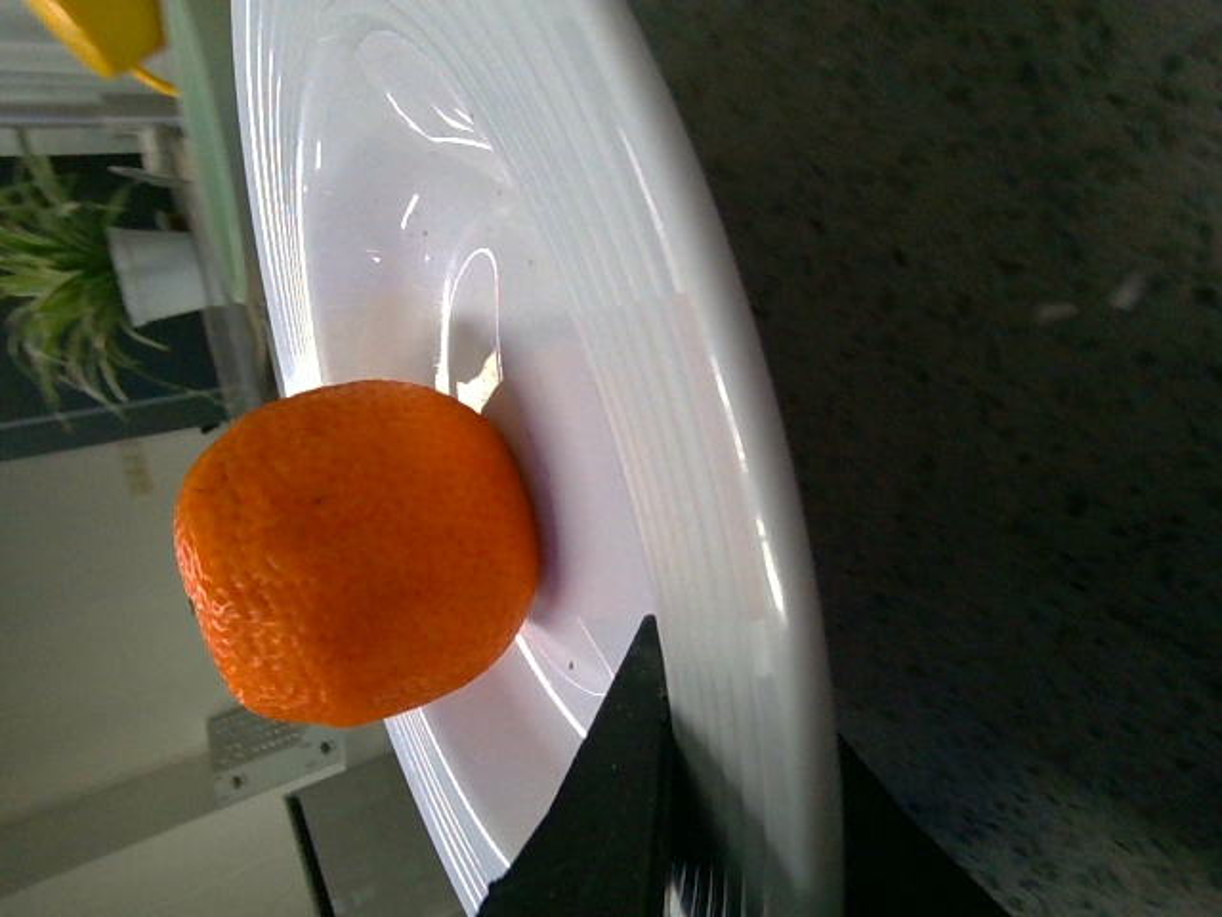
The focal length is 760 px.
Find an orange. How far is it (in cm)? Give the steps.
Position in the image: (358, 543)
Edges: (193, 604), (526, 493)
Size in the image = sqrt((526 - 193)^2 + (604 - 493)^2) = 351 px
Real size ≈ 6.5 cm
Distance from the camera = focal length * real size / size in the image = 760 * 6.5 / 351 = 14.1 cm
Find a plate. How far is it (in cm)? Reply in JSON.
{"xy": [485, 218], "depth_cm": 14.6}
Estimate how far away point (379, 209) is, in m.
0.17
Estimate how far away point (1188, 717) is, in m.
0.09
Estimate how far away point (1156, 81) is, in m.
0.07
